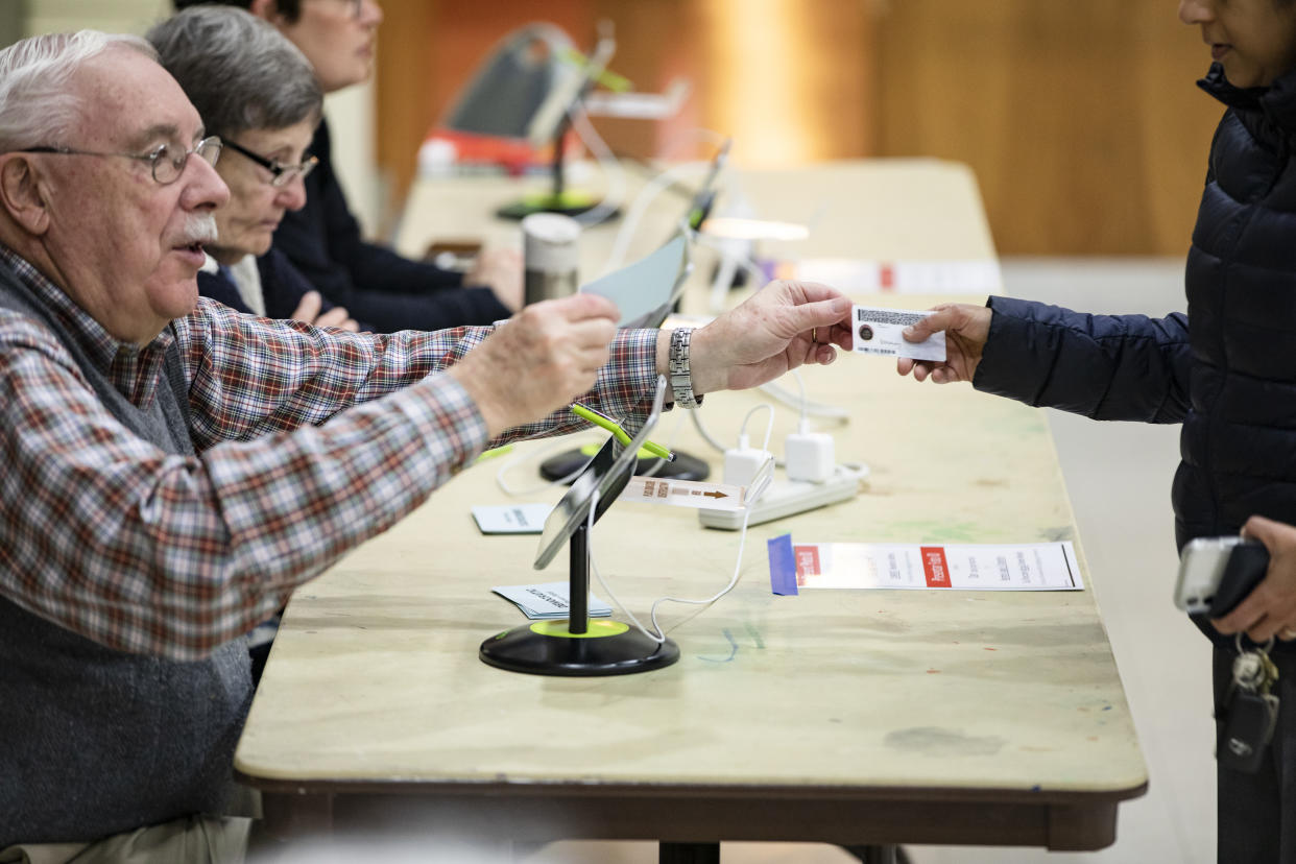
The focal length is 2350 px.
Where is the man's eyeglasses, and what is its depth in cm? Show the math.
Position in the image: (159, 159)
Opposite edges: (19, 150), (218, 159)
Apparent size = sqrt((218 - 19)^2 + (159 - 150)^2) = 199 px
True size: about 16.1 cm
Depth = focal length * true size / apparent size = 2350 * 16.1 / 199 = 190.1 cm
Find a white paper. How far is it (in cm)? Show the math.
Position in the image: (937, 567)
Opposite edges: (797, 564), (1077, 569)
Apparent size = sqrt((1077 - 797)^2 + (569 - 564)^2) = 280 px
True size: about 24.7 cm
Depth = focal length * true size / apparent size = 2350 * 24.7 / 280 = 207.3 cm
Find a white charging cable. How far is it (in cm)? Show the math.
Position in the image: (711, 600)
Opposite edges: (622, 613), (772, 429)
Apparent size = sqrt((772 - 622)^2 + (613 - 429)^2) = 237 px
True size: about 20.3 cm
Depth = focal length * true size / apparent size = 2350 * 20.3 / 237 = 201.3 cm
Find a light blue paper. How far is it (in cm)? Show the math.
Position in the image: (646, 284)
Opposite edges: (617, 306), (687, 253)
Apparent size = sqrt((687 - 617)^2 + (306 - 253)^2) = 88 px
True size: about 7.4 cm
Depth = focal length * true size / apparent size = 2350 * 7.4 / 88 = 197.6 cm
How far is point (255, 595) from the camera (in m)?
1.706
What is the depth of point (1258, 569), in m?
1.781
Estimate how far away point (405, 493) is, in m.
1.726
